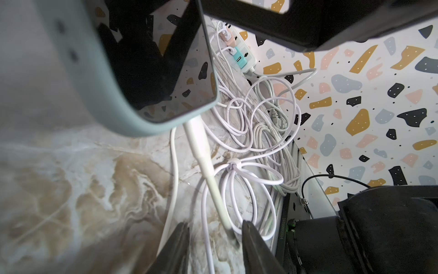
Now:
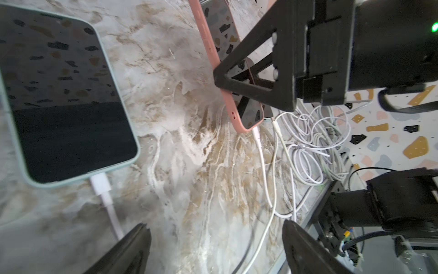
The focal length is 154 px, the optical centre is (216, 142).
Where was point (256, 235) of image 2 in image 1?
out of view
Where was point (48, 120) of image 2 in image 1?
out of view
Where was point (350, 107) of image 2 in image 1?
[290, 80]
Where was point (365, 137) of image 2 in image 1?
[309, 116]
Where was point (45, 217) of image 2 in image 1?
out of view
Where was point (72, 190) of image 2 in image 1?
out of view
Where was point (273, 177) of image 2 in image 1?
out of view
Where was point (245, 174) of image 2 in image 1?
out of view
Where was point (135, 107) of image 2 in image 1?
out of view
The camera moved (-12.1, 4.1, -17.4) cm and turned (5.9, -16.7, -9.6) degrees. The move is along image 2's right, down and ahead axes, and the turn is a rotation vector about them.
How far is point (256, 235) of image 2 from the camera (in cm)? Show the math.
Same point in image 1: out of view, so can't triangulate
Depth ≈ 19.6 cm
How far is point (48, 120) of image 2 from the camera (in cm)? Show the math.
Same point in image 1: out of view, so can't triangulate
Depth ≈ 11.4 cm
